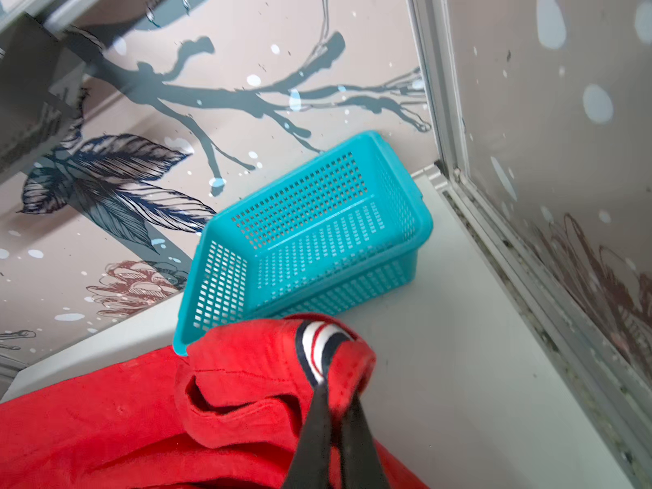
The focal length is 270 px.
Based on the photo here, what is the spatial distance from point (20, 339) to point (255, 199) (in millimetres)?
751

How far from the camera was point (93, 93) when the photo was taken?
1.333 feet

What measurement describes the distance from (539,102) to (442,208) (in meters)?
0.210

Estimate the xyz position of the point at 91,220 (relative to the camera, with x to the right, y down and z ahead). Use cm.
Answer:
(-44.9, -4.3, 54.0)

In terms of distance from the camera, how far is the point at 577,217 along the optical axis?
0.777 ft

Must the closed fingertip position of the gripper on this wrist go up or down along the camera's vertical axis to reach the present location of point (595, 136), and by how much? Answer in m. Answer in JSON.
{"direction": "up", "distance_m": 0.118}

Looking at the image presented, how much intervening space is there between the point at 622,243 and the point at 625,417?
165 mm

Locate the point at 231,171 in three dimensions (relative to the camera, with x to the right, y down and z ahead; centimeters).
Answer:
(-17.0, -12.5, 50.2)

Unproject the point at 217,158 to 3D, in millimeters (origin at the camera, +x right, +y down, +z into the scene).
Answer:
(-189, -141, 485)

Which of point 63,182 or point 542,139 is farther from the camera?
point 63,182

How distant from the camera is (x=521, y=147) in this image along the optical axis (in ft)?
0.909

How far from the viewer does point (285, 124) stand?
1.494 feet

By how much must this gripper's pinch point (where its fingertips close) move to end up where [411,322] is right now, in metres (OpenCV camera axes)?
(0.105, 0.042, 0.245)

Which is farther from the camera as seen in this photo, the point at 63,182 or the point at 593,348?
the point at 63,182

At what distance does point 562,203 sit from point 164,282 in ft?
2.405

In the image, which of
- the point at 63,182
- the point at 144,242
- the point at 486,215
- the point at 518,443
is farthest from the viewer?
the point at 144,242

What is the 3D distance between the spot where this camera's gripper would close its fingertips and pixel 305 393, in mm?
26

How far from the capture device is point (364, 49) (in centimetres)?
39.0

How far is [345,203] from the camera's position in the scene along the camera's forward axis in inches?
20.34

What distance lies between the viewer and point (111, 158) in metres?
0.469

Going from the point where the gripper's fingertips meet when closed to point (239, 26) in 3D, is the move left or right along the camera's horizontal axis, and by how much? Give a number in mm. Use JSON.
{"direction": "left", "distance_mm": 116}

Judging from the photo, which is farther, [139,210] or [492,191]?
[139,210]

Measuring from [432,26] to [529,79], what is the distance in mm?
193

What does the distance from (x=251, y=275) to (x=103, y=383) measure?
26.5 cm

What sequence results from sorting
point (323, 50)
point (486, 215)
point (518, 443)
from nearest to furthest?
point (518, 443), point (323, 50), point (486, 215)

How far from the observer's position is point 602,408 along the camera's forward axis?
0.783ft

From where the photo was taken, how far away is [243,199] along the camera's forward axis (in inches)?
20.15
